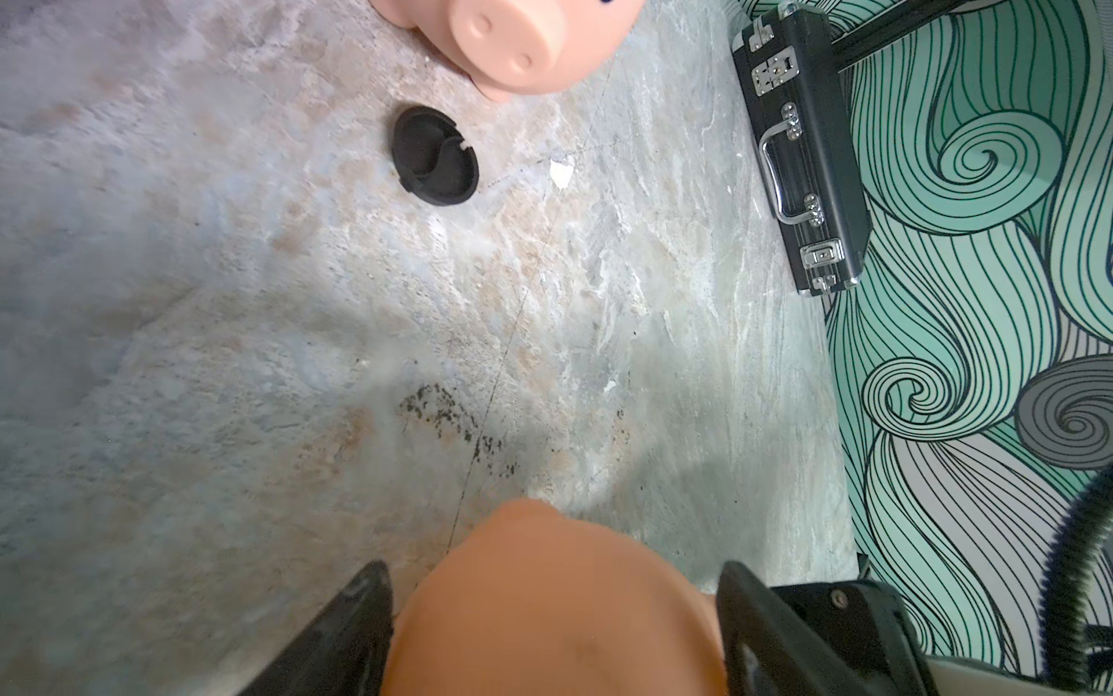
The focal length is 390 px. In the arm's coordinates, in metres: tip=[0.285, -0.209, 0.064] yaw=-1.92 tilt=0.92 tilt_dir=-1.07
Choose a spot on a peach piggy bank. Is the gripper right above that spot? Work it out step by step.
Peach piggy bank: at (527, 47)
Where the gripper would land: (439, 529)
Offset right in the picture ~ -0.001 m
Offset up in the picture ~ 0.148 m
Picture right, in the arm's axes = (cos(yaw), sin(yaw)) = (cos(-1.92), sin(-1.92)) = (-0.342, -0.940)
Picture up, in the arm's axes = (-sin(yaw), cos(yaw)) = (0.940, -0.342)
Move = offset right * picture right + offset up * picture up = -0.001 * (-0.342, -0.940) + 0.148 * (0.940, -0.342) = (0.139, -0.050) m
New position = tip + move = (0.285, -0.209) + (0.139, -0.050) = (0.424, -0.259) m
Distance to move = sqrt(0.139**2 + (-0.050)**2) = 0.148 m
Lined up (within 0.02 m)? 0.148 >= 0.02, so no
